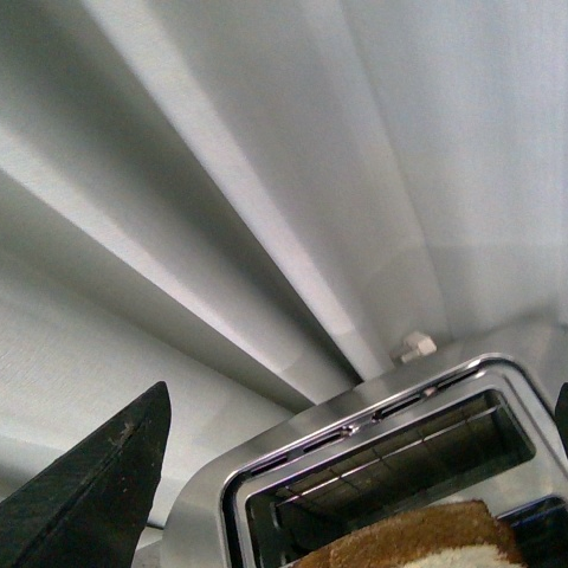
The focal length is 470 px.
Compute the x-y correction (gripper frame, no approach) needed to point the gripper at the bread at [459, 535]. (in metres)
Right by 0.043 metres, then down by 0.088 metres.

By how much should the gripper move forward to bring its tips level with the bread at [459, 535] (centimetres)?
Approx. 2.4 centimetres.

